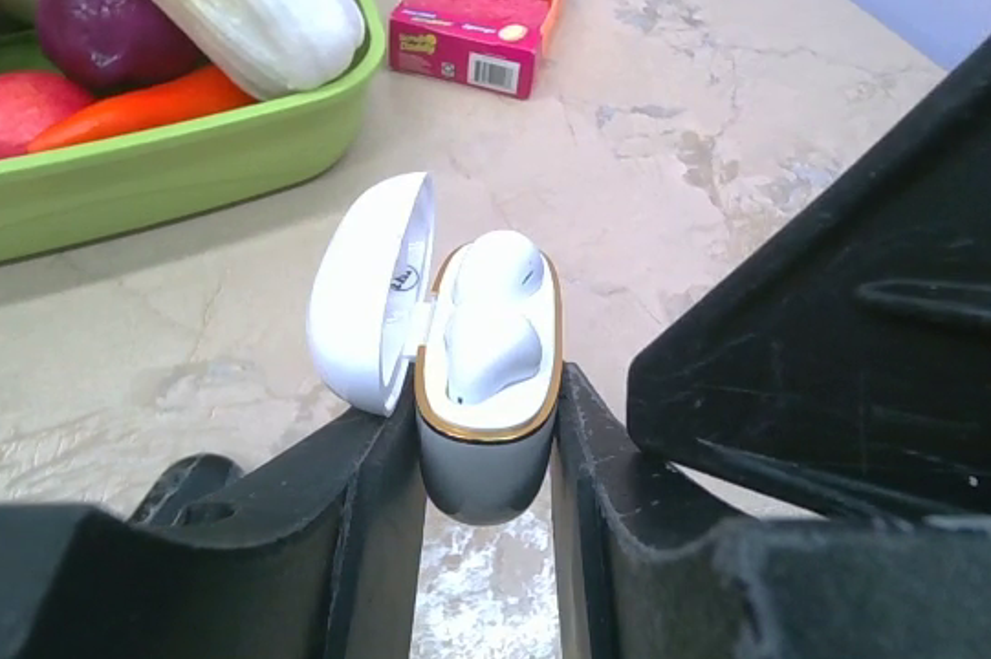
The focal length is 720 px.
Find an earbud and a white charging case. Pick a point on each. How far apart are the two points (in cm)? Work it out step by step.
Earbud: at (491, 341), depth ≈ 10.7 cm
White charging case: at (378, 319), depth ≈ 9.9 cm
Offset in the image plane ≈ 1.6 cm
Depth offset = 10.7 - 9.9 = 0.8 cm
Total distance = √(offset in the image plane² + depth offset²) = √(1.6² + 0.8²) = 1.8 cm
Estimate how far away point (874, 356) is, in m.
0.070
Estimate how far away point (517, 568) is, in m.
0.305
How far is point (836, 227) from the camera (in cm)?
7.2
